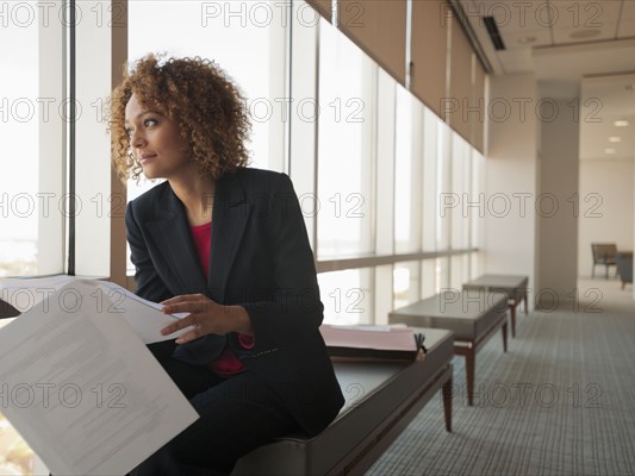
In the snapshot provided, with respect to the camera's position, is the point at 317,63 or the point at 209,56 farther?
the point at 317,63

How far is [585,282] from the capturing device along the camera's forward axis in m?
13.4

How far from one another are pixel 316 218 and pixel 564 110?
7.36 meters

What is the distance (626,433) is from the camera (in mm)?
2754

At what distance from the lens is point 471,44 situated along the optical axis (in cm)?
687

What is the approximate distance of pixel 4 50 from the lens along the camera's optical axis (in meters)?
1.67

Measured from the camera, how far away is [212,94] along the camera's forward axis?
1337 mm

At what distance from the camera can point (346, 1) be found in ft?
10.1

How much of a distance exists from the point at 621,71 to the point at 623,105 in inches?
57.4

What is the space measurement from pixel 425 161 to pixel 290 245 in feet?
16.3

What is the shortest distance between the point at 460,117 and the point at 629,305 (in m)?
4.30

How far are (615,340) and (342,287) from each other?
3184 millimetres

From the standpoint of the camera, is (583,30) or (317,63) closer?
(317,63)

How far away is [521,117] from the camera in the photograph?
783cm

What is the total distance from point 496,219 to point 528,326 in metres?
2.09

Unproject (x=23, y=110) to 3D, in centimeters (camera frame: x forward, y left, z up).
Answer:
(176, 90, 39)

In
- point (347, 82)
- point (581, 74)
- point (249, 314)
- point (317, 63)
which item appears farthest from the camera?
point (581, 74)

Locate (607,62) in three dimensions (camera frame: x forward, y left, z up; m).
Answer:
(7.07, -3.56, 2.16)

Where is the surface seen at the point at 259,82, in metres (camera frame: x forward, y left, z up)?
(2.91, 0.29, 0.79)

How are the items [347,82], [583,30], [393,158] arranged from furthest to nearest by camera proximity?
1. [583,30]
2. [393,158]
3. [347,82]

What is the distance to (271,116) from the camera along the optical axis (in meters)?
2.99

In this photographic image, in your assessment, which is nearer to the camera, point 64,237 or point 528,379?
point 64,237

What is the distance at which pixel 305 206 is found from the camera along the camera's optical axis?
3.10 m
